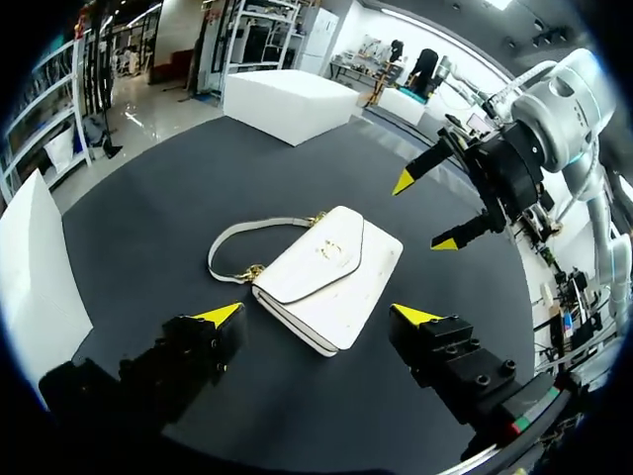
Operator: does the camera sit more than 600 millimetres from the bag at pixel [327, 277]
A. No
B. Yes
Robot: A
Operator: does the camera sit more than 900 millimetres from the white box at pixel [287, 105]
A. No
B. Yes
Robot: A
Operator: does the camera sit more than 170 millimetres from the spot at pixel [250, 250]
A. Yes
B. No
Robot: A
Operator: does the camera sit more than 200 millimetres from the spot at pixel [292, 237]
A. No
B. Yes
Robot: B
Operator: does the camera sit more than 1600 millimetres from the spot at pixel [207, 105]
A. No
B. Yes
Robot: B
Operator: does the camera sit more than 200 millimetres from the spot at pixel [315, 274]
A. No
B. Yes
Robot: B
